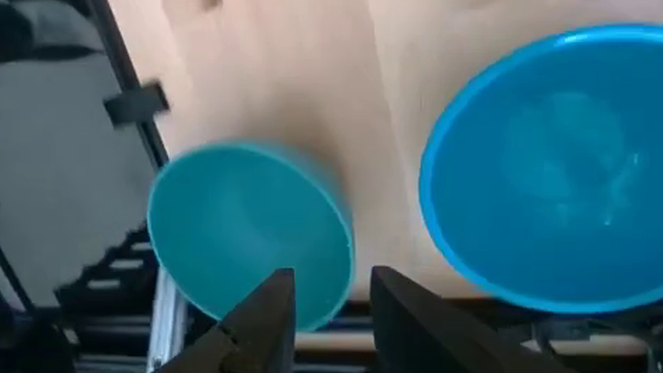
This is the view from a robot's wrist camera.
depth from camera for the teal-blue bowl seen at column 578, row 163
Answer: Approx. 28.9 centimeters
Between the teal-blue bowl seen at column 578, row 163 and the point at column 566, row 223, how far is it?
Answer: Approx. 3.7 centimeters
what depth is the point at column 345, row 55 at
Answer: Approx. 30.1 centimeters
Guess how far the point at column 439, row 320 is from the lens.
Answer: Approx. 7.7 centimeters
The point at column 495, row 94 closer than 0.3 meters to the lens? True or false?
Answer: True
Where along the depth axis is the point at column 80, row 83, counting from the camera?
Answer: Approx. 36.2 centimeters
